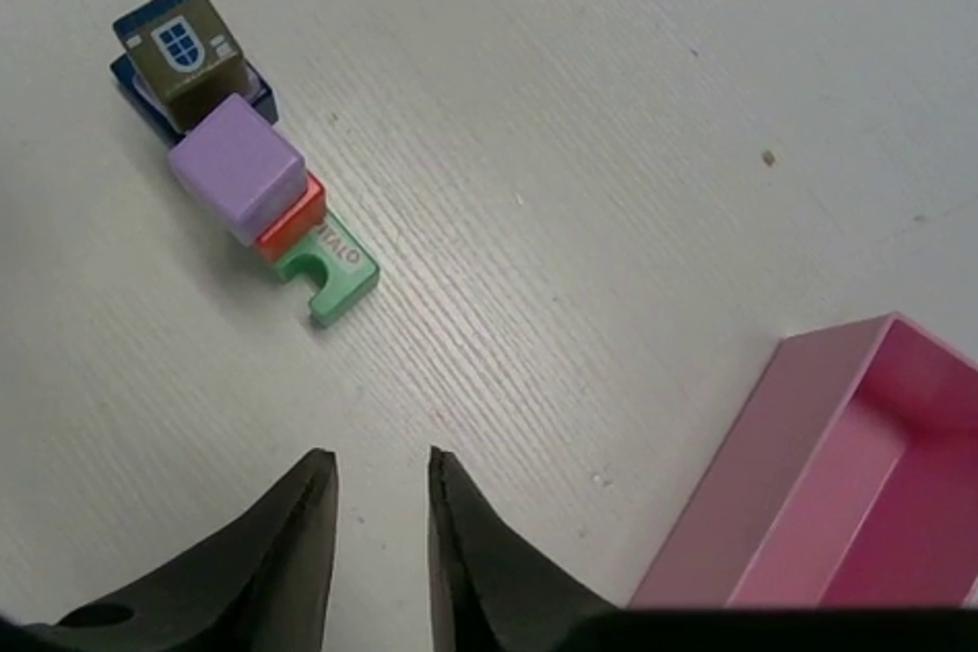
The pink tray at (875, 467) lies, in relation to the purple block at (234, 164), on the right side of it in the image.
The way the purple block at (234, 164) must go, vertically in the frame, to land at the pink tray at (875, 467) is down.
